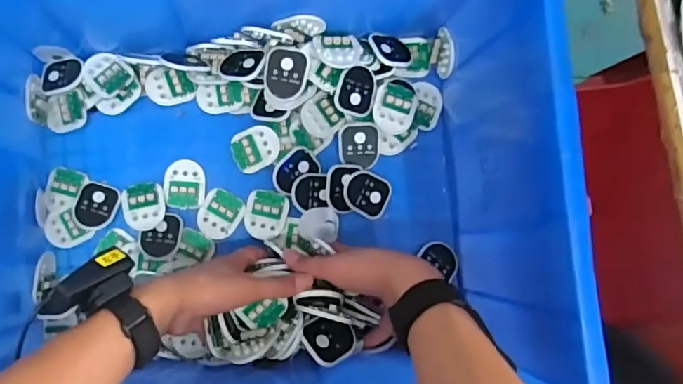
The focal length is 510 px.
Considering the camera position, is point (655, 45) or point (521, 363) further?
point (521, 363)

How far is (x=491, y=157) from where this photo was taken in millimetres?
552

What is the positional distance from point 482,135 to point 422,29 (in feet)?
0.596

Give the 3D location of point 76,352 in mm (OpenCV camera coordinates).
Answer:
(-185, 113, 329)

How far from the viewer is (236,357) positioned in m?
0.489

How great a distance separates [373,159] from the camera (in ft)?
2.081

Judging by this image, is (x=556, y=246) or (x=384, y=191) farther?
(x=384, y=191)

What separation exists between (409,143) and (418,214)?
8.9 cm

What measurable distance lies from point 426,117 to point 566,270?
0.272m

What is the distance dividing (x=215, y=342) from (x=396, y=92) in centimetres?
35.7

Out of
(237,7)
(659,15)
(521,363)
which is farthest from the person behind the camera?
(237,7)

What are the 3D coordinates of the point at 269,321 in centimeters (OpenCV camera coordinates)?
(-7.5, 13.2, 51.0)

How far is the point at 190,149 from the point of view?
60.5cm

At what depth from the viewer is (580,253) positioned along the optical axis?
1.390 feet

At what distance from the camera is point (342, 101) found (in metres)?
0.600

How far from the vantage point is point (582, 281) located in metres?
0.422

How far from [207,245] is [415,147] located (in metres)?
0.284

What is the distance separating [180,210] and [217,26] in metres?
0.219

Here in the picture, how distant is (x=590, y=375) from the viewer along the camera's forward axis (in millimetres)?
418

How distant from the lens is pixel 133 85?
578 millimetres

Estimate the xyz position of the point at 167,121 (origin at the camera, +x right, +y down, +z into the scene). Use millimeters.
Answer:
(-215, -87, 599)

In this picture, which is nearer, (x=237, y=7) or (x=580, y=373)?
(x=580, y=373)

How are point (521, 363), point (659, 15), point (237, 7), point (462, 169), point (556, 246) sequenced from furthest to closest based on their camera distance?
point (462, 169)
point (237, 7)
point (521, 363)
point (556, 246)
point (659, 15)
